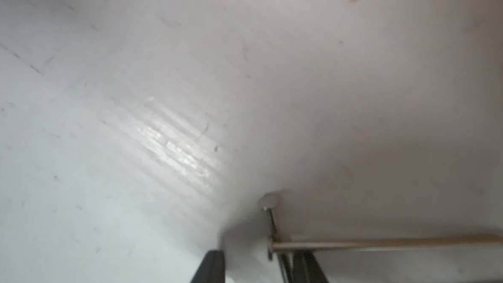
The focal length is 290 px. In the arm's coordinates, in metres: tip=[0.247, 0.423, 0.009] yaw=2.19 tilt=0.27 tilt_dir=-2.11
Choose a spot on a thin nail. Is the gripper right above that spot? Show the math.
Thin nail: pixel (270, 202)
Going straight down, the gripper lands at: (258, 265)
Offset right in the picture ≈ 0.004 m
Offset up in the picture ≈ 0.024 m
Picture right, in the arm's axes = (cos(yaw), sin(yaw)) = (cos(2.19), sin(2.19)) = (-0.580, 0.814)
Picture up, in the arm's axes = (-sin(yaw), cos(yaw)) = (-0.814, -0.580)
Move = offset right × picture right + offset up × picture up = 0.004 × (-0.580, 0.814) + 0.024 × (-0.814, -0.580) = (-0.022, -0.011) m
Goal = tip + move = (0.247, 0.423) + (-0.022, -0.011) = (0.225, 0.412) m
Length of the move = √((-0.022)² + (-0.011)²) = 0.025 m
Lined up (within 0.02 m)? 0.025 ≥ 0.02, so no
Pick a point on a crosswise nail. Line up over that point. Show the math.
Crosswise nail: pixel (391, 243)
Going straight down, the gripper lands at: (258, 265)
Offset right in the picture ≈ 0.040 m
Offset up in the picture ≈ 0.015 m
Picture right, in the arm's axes = (cos(yaw), sin(yaw)) = (cos(2.19), sin(2.19)) = (-0.580, 0.814)
Picture up, in the arm's axes = (-sin(yaw), cos(yaw)) = (-0.814, -0.580)
Move = offset right × picture right + offset up × picture up = 0.040 × (-0.580, 0.814) + 0.015 × (-0.814, -0.580) = (-0.035, 0.024) m
Goal = tip + move = (0.247, 0.423) + (-0.035, 0.024) = (0.212, 0.447) m
Length of the move = √((-0.035)² + 0.024²) = 0.042 m
Lined up before the move (within 0.02 m)? 0.042 ≥ 0.02, so no
